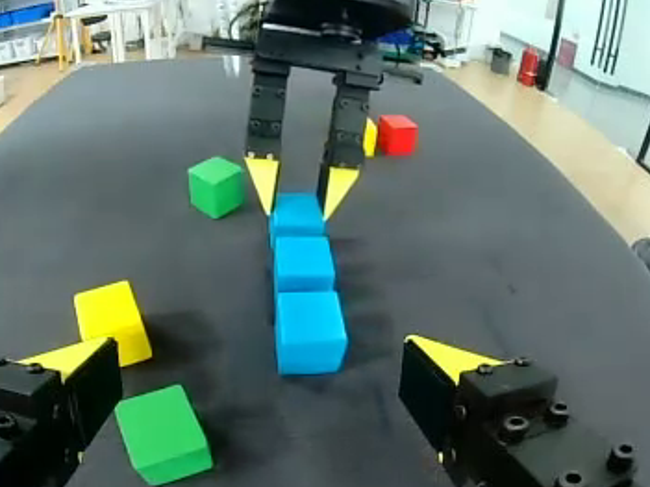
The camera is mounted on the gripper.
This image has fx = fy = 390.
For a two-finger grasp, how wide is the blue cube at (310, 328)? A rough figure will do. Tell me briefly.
Just about 3 centimeters.
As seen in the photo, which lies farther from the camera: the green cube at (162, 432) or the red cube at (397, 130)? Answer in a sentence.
The red cube is the more distant one.
